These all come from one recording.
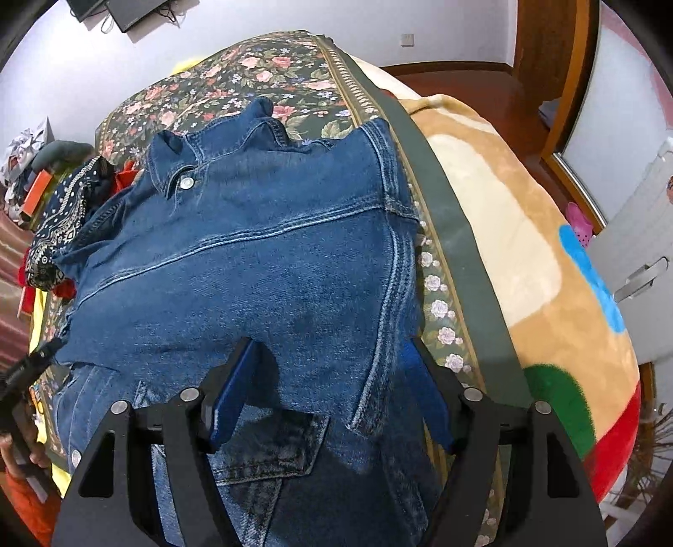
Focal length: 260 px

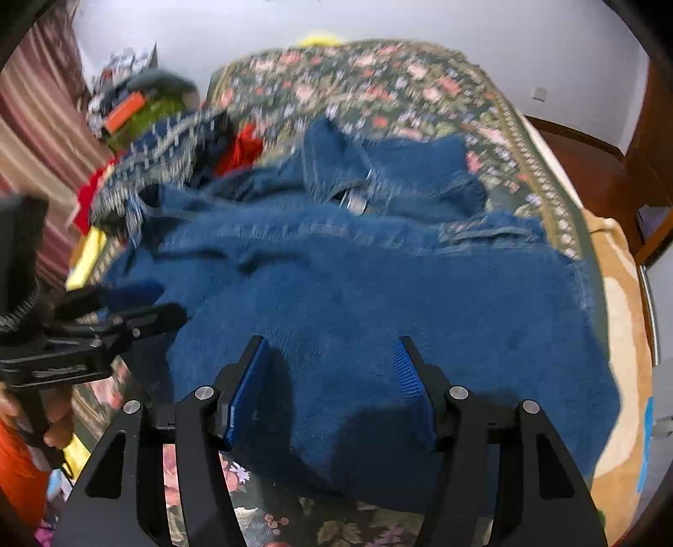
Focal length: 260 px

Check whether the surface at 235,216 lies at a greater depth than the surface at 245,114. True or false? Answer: False.
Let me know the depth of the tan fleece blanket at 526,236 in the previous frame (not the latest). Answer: Approx. 154 millimetres.
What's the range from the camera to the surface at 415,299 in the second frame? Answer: Approx. 159 millimetres.
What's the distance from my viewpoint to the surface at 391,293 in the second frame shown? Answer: Approx. 164 millimetres.
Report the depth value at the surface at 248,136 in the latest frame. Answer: Approx. 368 millimetres.
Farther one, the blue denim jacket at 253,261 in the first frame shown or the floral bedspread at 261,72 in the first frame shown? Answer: The floral bedspread.
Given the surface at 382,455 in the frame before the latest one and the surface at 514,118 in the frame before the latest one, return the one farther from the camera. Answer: The surface at 514,118 in the frame before the latest one.
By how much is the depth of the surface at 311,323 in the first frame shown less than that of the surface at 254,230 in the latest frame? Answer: 78 millimetres.
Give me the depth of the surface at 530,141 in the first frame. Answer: Approx. 843 millimetres.
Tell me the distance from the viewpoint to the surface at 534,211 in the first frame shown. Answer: Approx. 164 millimetres.
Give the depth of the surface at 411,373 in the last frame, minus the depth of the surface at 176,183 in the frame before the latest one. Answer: -173 millimetres.
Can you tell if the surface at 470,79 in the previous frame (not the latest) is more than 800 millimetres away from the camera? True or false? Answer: True.
